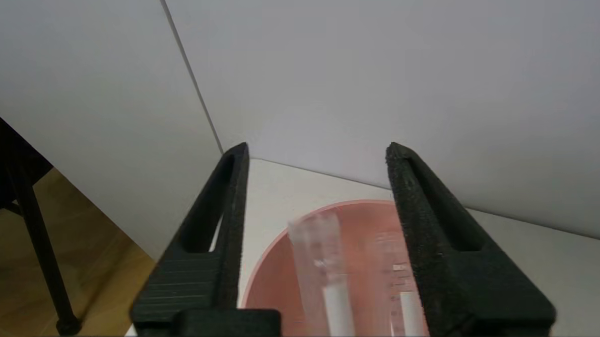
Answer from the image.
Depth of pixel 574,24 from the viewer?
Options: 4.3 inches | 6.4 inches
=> 6.4 inches
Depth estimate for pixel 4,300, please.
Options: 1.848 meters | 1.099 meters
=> 1.099 meters
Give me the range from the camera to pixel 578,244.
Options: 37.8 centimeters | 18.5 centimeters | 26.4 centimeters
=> 26.4 centimeters
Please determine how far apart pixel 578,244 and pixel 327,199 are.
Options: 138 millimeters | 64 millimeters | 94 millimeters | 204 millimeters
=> 204 millimeters
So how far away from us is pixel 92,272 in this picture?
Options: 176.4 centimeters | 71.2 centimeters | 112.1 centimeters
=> 112.1 centimeters
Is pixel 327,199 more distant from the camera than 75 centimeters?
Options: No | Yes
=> No
